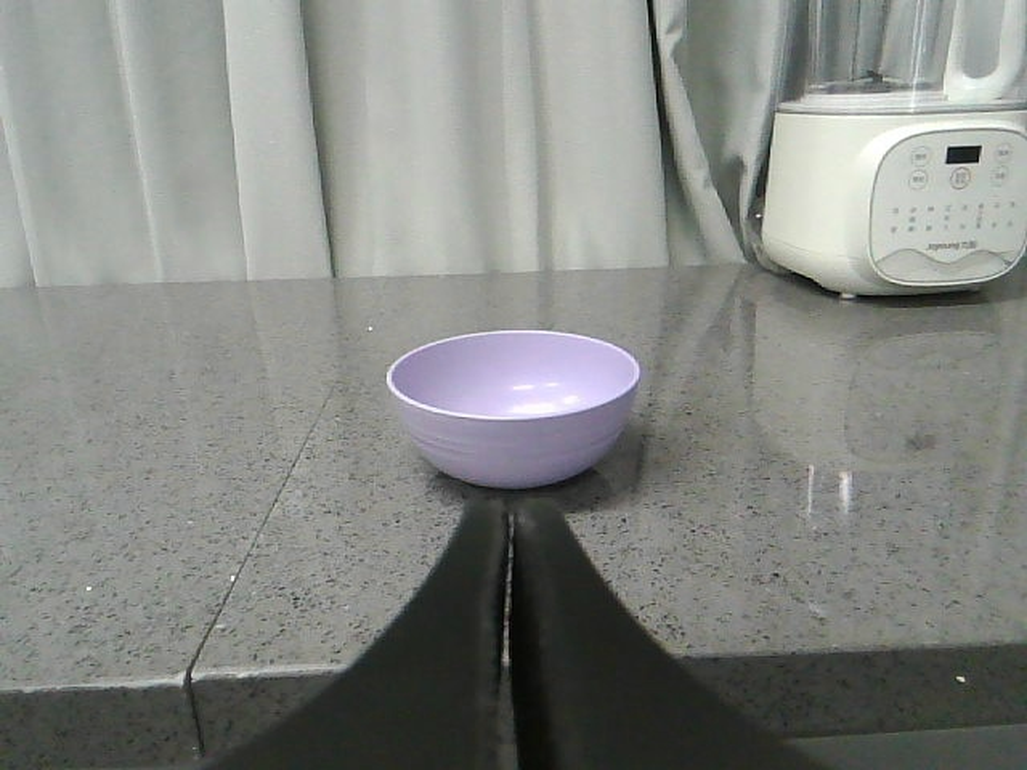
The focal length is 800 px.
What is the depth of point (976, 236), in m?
0.70
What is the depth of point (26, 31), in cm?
80.9
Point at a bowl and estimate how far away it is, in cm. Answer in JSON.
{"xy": [575, 384], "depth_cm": 46.9}
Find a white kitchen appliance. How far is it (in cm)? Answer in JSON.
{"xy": [896, 180], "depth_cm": 67.6}
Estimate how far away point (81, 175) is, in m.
0.87
